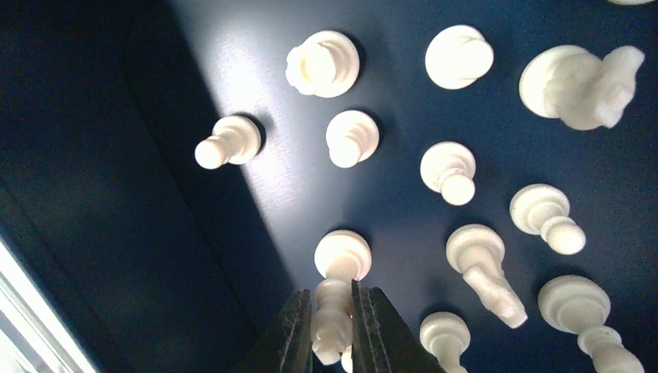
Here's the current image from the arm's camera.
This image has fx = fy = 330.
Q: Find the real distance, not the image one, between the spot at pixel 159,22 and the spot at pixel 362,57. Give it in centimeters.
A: 6.3 centimeters
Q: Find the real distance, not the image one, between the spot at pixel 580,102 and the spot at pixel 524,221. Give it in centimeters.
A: 4.3 centimeters
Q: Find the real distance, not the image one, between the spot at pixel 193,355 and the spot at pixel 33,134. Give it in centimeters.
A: 7.6 centimeters
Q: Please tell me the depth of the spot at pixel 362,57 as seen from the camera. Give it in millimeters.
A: 96 millimeters
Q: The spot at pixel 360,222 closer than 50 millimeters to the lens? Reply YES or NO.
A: NO
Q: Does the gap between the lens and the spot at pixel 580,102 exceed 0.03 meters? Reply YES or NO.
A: YES
